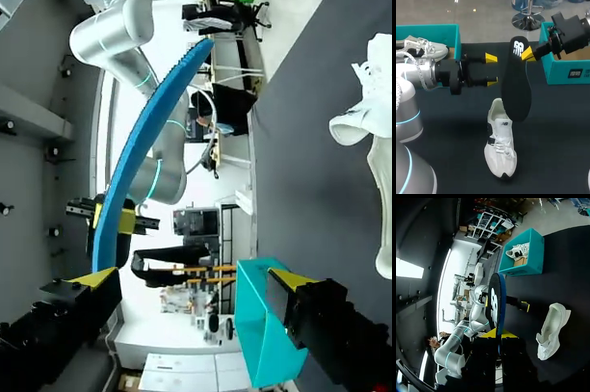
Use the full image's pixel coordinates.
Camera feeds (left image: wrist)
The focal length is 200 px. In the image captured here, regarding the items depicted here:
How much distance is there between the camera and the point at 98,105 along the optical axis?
2744 mm

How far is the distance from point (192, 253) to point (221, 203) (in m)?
1.007

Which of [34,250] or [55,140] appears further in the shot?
[55,140]

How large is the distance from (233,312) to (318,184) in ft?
11.471

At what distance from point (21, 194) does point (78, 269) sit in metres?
1.586

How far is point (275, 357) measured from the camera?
1.163 ft

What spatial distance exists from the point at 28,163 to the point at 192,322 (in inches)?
148.74

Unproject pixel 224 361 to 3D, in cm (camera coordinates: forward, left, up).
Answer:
(238.8, -44.5, -259.6)

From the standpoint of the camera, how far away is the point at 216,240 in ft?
9.023

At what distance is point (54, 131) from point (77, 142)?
1.950ft

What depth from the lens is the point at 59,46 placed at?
6.877 feet

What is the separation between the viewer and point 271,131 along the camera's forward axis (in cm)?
68.9

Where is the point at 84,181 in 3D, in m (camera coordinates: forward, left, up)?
(2.856, 1.755, 0.225)

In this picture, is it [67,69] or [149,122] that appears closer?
[149,122]

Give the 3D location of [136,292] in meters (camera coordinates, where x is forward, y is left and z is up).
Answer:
(3.295, 1.080, -1.752)

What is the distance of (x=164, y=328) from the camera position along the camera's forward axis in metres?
3.196

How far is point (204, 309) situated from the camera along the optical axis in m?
3.206

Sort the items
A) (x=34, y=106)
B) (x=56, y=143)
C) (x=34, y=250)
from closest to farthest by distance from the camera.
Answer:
(x=34, y=106), (x=34, y=250), (x=56, y=143)

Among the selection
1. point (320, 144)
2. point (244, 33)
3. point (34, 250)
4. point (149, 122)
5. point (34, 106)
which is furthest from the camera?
point (244, 33)

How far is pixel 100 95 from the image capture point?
8.951 feet

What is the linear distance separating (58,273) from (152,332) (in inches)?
77.46

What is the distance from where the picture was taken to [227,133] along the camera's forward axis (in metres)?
2.291

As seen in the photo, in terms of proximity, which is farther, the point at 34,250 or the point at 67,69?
the point at 67,69
